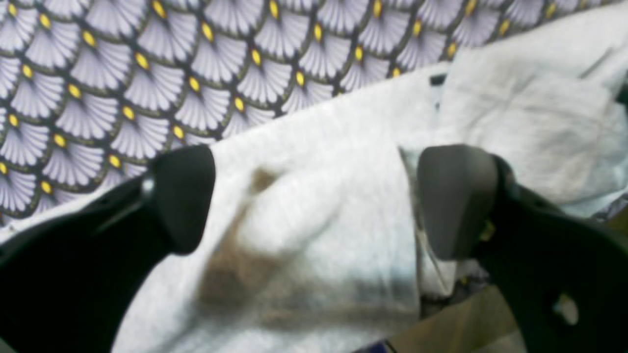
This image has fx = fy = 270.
depth from camera for the spot at pixel (239, 120)
Round it. Tell me briefly.
Its depth is about 15 centimetres.
The spot at pixel (296, 294) — depth? Round it. Tell me briefly.
14 centimetres, roughly.
Distance of the spot at pixel (534, 81) from camera < 30 centimetres? Yes or no?
Yes.
What distance is there between the spot at pixel (534, 81) and the spot at pixel (296, 294)? Round it. Tell me briefly.
Roughly 18 centimetres in a straight line.
What's the distance to the spot at pixel (373, 58) from the camera position? Round it. Tell me briefly.
The camera is 16 centimetres from the spot at pixel (373, 58).
Checking: how far is the spot at pixel (240, 235) from my camera right now? Round it. Tell me briefly.
It's about 13 centimetres away.
Estimate how far from the lens the spot at pixel (154, 86) is. Round it. Tell me briefly.
14 centimetres, roughly.
Checking: how far is the spot at pixel (330, 146) from my camera right now? Round it. Tell me briefly.
Looks like 15 centimetres.
